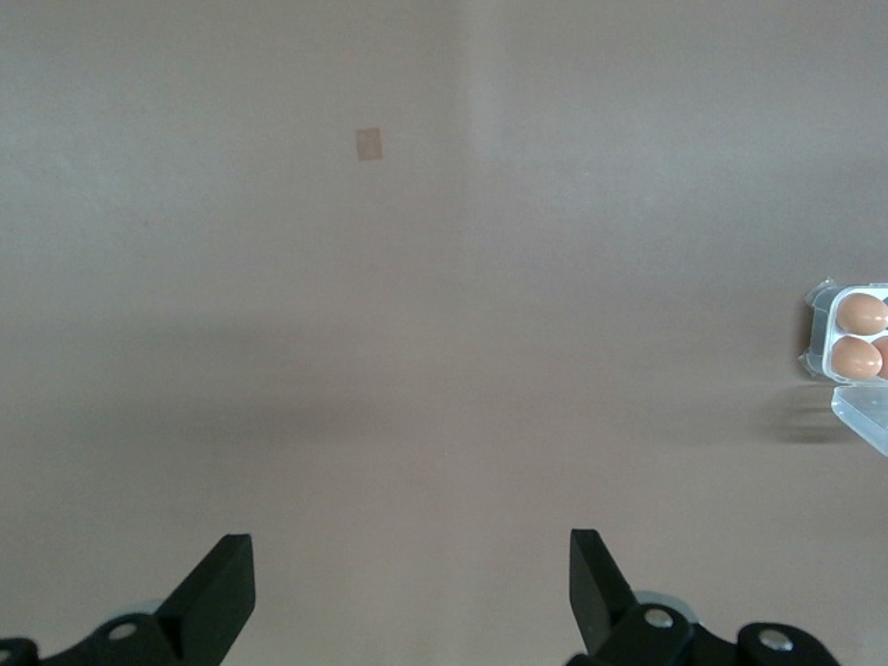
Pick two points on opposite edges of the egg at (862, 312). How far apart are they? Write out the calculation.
Real size ≈ 4.2 cm
Edges: (862, 293), (862, 335)
Size in the image = 335 - 293 = 42 px
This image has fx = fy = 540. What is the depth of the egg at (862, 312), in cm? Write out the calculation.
Distance from the camera = focal length × real size / size in the image = 540 × 4.2 / 42 = 54.0 cm
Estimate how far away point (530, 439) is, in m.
0.587
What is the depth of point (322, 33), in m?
0.500
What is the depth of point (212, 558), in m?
0.139
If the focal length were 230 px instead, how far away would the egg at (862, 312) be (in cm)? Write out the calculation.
Distance from the camera = focal length × real size / size in the image = 230 × 4.2 / 42 = 23.0 cm
